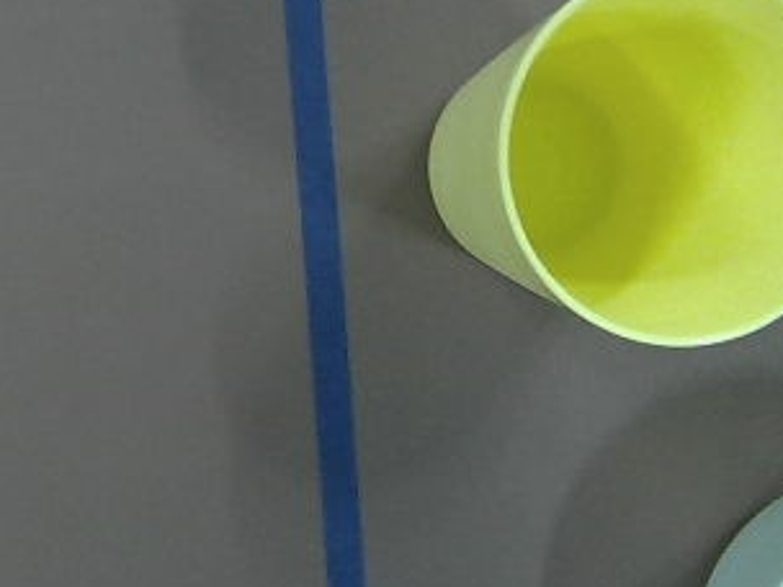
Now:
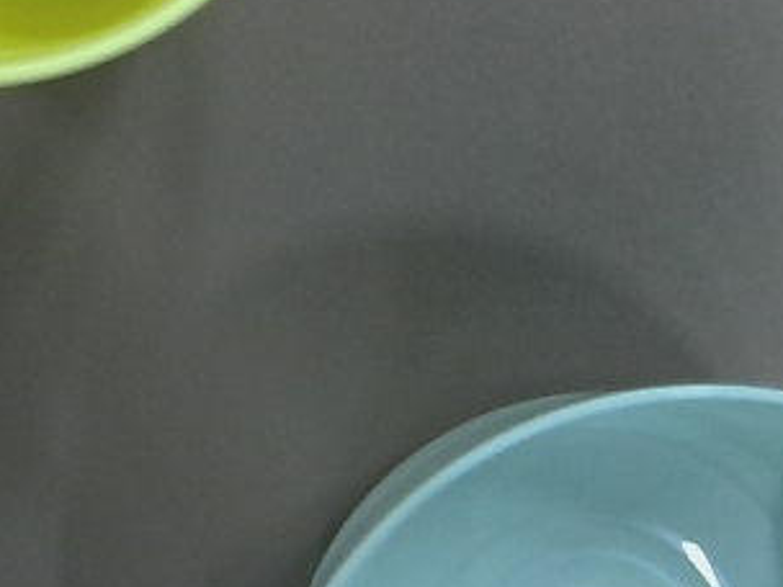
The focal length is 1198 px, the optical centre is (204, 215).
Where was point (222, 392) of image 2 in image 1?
[637, 483]
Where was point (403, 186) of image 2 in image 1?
[739, 352]
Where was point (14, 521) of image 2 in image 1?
[514, 570]
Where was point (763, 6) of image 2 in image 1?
out of view
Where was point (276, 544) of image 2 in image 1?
[671, 577]
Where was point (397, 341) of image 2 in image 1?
[739, 447]
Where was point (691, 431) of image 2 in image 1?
out of view
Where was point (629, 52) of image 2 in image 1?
out of view
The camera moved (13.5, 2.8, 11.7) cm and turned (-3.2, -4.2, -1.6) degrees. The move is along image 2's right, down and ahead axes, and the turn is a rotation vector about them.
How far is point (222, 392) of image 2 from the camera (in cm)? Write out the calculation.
Match in image 1: (637, 483)
Lens distortion: small
Corrected for the turn = (637, 483) rotated by (3.2, 4.2, 1.6) degrees = (727, 434)
Disparity in x = 727 - 222 = 505 px
Pixels from centre = 727 - 204 = 523 px
Depth = (focal length * move right - pixels from centre * move ahead) / disparity = (1198 * 13.5 - 523 * 11.7) / 505 = (16173 - 6119.1) / 505 = 10053.9 / 505 = 19.9 cm
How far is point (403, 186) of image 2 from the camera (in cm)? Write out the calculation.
Match in image 1: (739, 352)
Lens distortion: small
Corrected for the turn = (739, 352) rotated by (3.2, 4.2, 1.6) degrees = (842, 305)
Disparity in x = 842 - 403 = 439 px
Pixels from centre = 842 - 204 = 638 px
Depth = (focal length * move right - pixels from centre * move ahead) / disparity = (1198 * 13.5 - 638 * 11.7) / 439 = (16173 - 7464.6) / 439 = 8708.4 / 439 = 19.8 cm
